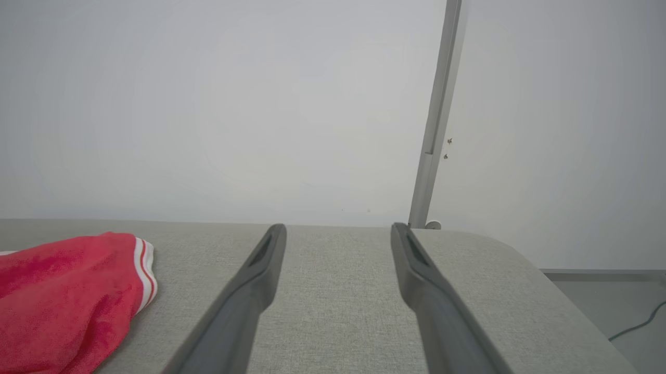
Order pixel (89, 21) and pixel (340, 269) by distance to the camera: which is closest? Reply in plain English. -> Looking at pixel (89, 21) and pixel (340, 269), what sits nearer the lens is pixel (340, 269).
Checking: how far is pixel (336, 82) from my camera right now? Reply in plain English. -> The camera sees pixel (336, 82) at a depth of 0.512 metres.
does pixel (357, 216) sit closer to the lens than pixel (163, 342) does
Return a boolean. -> false
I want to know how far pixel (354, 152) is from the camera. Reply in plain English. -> The distance between the camera and pixel (354, 152) comes out to 0.577 metres.
